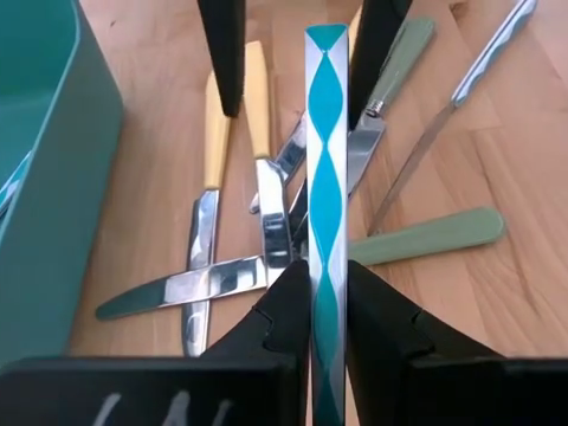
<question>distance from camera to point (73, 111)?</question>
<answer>20.8 centimeters</answer>
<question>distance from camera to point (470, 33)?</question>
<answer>28.1 centimeters</answer>
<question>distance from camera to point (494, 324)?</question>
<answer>17.8 centimeters</answer>
